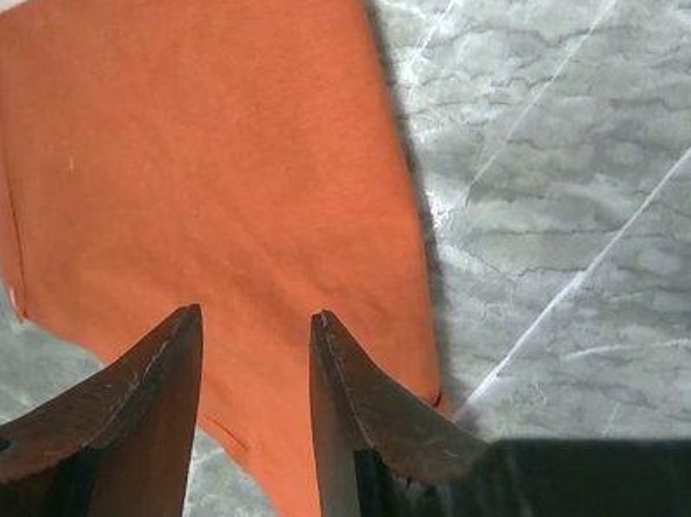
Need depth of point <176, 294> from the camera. 25.7 cm
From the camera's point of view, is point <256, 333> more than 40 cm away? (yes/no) no
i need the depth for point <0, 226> 28.5 cm
